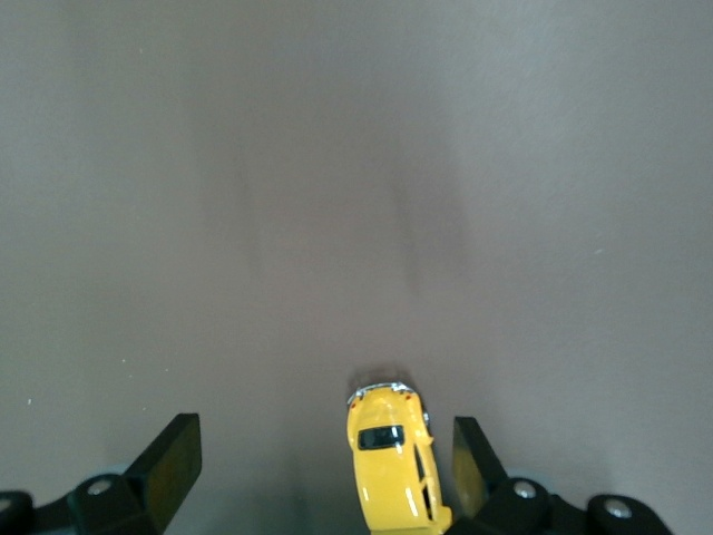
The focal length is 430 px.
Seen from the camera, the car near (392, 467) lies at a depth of 218mm.
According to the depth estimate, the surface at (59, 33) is 300mm from the camera.
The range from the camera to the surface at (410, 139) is 248mm.
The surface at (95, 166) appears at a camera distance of 298mm.
